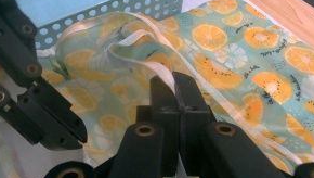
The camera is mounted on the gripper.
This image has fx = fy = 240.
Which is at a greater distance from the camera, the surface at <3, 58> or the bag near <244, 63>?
The bag near <244, 63> lies farther out.
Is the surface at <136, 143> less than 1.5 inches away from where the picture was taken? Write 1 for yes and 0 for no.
0
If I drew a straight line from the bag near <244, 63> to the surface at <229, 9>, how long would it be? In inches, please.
That's roughly 3.6 inches.
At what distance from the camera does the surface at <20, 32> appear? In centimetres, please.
Depth: 11.9 centimetres.
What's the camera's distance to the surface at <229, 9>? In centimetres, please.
I'd estimate 33.2 centimetres.
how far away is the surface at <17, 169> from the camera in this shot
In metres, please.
The depth is 0.240 metres.
